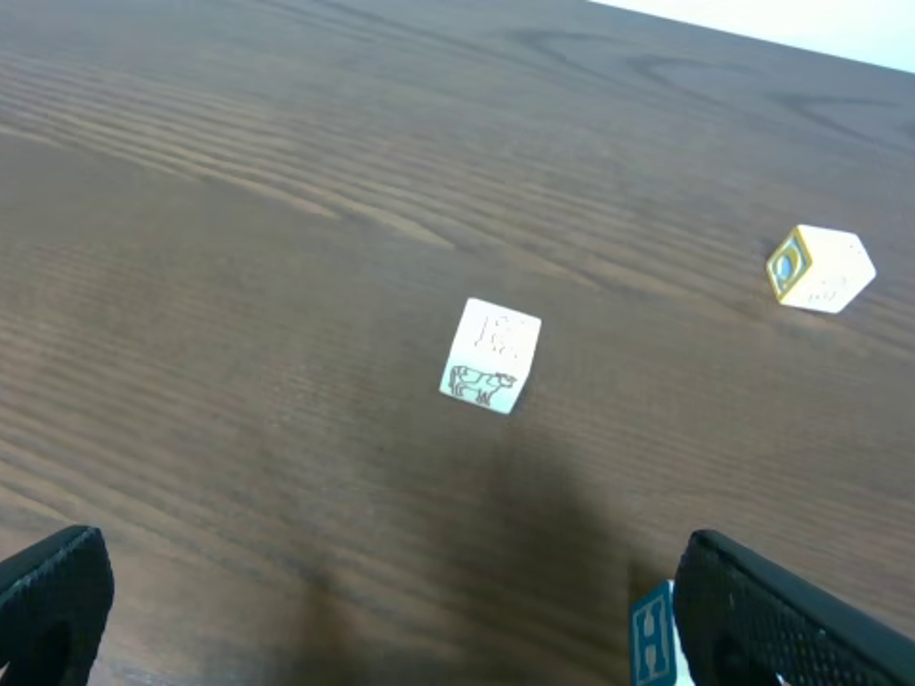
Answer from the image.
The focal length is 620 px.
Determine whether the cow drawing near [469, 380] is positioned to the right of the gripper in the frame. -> Yes.
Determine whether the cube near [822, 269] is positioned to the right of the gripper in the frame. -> Yes.
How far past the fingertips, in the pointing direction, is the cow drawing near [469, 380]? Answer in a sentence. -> Ignoring sideways offset, the cow drawing near [469, 380] is ahead of the fingertips along the gripper's axis by 13.9cm.
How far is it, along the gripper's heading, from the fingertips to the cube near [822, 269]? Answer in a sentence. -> For the fingertips to be even with the cube near [822, 269], the arm must advance 20.3cm.
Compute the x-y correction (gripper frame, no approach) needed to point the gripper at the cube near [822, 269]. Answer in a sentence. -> The sideways and vertical offset from the gripper's axis to the cube near [822, 269] is 20.4cm to the right and 2.3cm down.
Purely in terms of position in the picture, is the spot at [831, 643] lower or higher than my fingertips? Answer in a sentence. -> The spot at [831, 643] is lower in the picture.
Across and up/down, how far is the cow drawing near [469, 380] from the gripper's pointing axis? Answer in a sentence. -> In the gripper's own frame, pointing the fingers straight at the cow drawing near [469, 380] calls for a shift of 3.2cm to the right and 4.6cm down.
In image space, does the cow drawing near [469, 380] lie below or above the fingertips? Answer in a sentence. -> The cow drawing near [469, 380] appears above the fingertips in the 2D image.
